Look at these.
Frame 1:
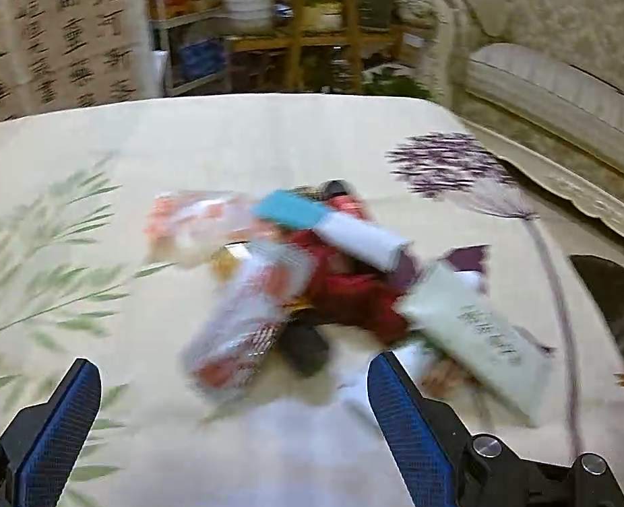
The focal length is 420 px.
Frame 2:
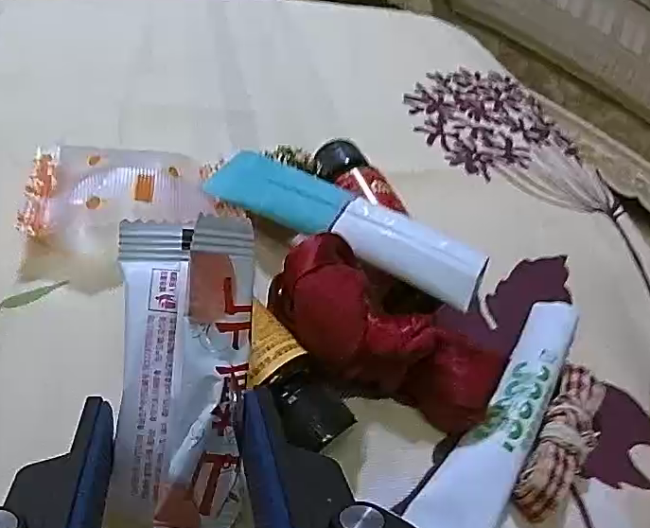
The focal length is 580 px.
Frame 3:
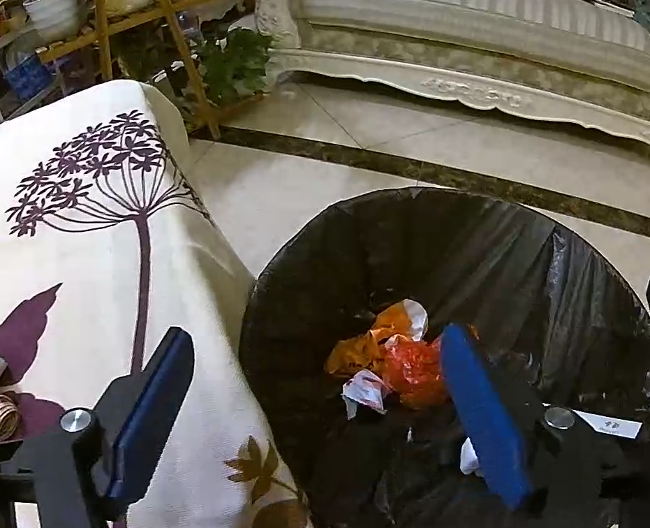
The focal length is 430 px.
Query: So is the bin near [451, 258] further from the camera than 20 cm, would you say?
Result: Yes.
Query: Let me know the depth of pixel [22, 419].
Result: Roughly 13.0 cm.
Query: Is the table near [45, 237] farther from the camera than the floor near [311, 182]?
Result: No.
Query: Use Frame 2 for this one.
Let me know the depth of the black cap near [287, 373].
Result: Roughly 13.8 cm.
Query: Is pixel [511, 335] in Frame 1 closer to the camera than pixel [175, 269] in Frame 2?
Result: No.
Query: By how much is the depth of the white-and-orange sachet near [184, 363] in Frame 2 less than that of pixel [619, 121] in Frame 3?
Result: 105.3 cm.
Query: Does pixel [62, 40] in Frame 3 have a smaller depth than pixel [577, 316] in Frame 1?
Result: No.
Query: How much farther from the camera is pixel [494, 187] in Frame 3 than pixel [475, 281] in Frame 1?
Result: 97.3 cm.
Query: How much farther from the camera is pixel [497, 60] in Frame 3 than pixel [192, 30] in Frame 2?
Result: 90.0 cm.
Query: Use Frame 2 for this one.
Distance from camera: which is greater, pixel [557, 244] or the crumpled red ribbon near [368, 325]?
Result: Pixel [557, 244].
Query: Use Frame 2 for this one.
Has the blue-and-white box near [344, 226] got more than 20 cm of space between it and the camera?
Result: No.
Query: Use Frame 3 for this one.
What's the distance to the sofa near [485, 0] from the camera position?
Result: Roughly 107.3 cm.
